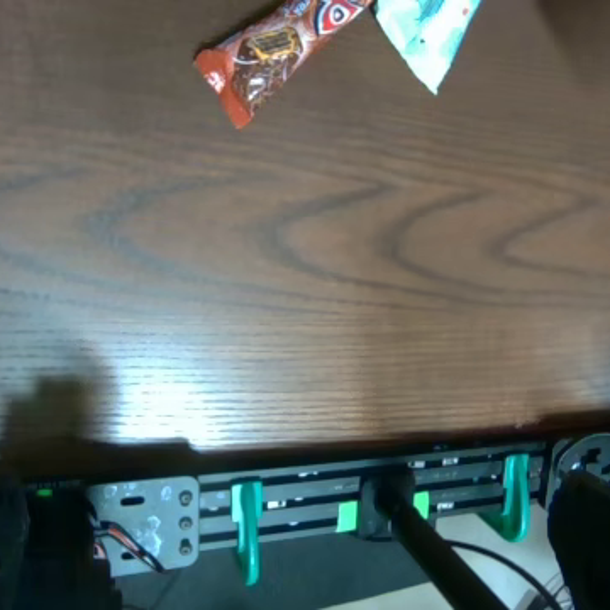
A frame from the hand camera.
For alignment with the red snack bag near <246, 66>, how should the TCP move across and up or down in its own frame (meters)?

Left by 0.026 meters and up by 0.055 meters.

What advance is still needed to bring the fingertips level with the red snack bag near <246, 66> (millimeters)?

310 millimeters.

